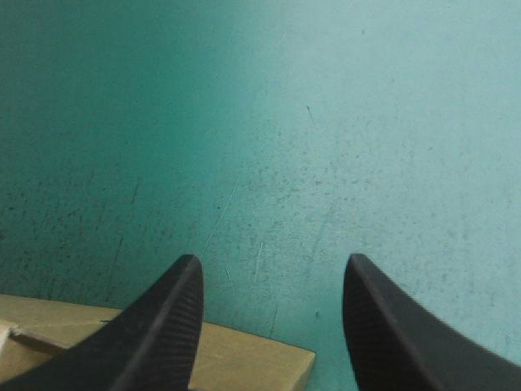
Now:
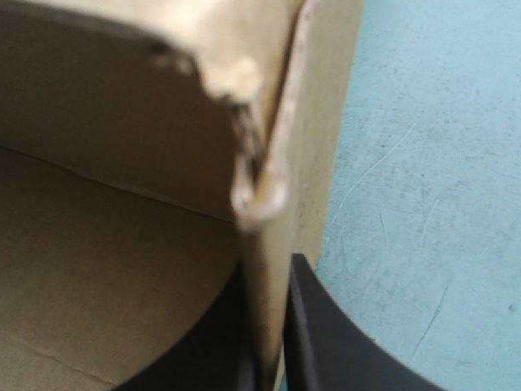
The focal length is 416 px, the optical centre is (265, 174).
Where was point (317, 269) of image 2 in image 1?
hidden
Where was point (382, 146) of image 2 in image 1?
[218, 208]
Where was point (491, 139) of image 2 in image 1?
[293, 177]
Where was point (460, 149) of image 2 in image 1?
[273, 193]
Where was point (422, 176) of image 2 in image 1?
[249, 226]
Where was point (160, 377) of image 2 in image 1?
on the gripper
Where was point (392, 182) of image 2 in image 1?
[229, 238]
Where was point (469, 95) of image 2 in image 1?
[274, 139]
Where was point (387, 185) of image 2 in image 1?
[226, 242]
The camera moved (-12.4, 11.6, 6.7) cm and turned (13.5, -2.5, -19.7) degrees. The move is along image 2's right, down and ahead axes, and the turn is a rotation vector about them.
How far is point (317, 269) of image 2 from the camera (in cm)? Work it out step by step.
In image 1: hidden, so can't triangulate
Estimated depth ≈ 23.3 cm
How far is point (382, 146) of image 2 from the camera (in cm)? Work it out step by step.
In image 1: (218, 208)
Lens distortion: small
With the camera's turn undone = (218, 208) rotated by (-13.5, 2.5, 19.7) degrees = (208, 292)
Parallax in x = 208 - 382 = -174 px
Pixels from centre = 208 - 265 = -57 px
Depth = (focal length · move right - pixels from centre · move ahead) / parallax = (416 · (-12.4) - (-57) · 6.7) / (-174) = (-5158.4 - (-381.9)) / (-174) = -4776.5 / (-174) = 27.5 cm
